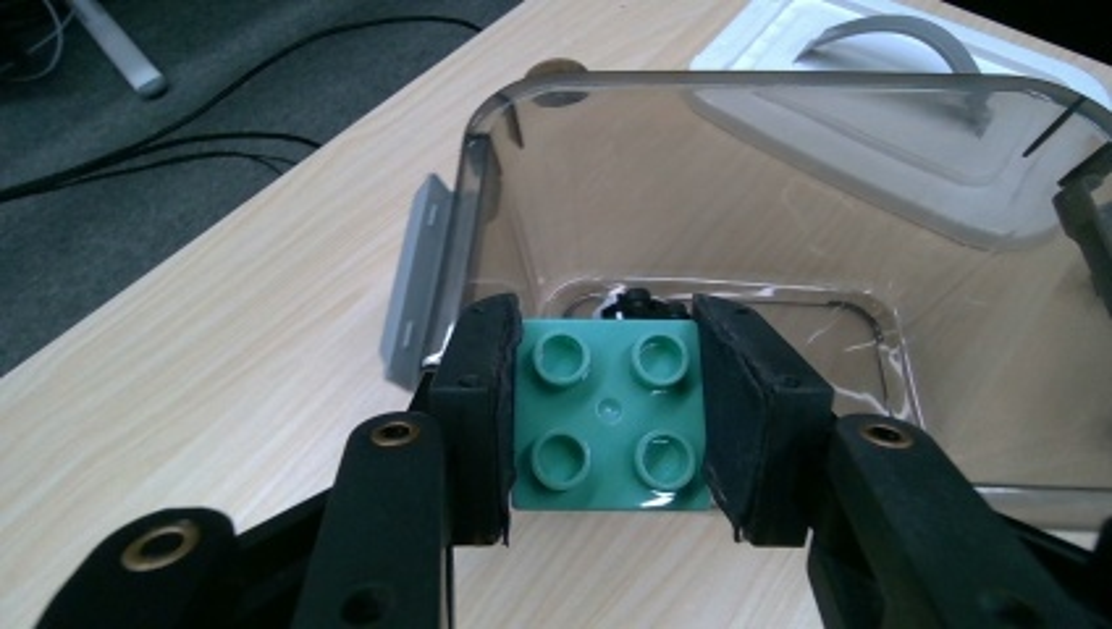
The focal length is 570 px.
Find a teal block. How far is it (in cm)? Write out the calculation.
Location: (607, 391)
Edges: (611, 321), (611, 509)
Span in the image = 509 - 321 = 188 px
True span ≈ 3.1 cm
Depth = focal length * true span / span in the image = 570 * 3.1 / 188 = 9.4 cm
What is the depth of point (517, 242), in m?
0.263
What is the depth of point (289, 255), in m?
0.354
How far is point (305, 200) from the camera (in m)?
0.375
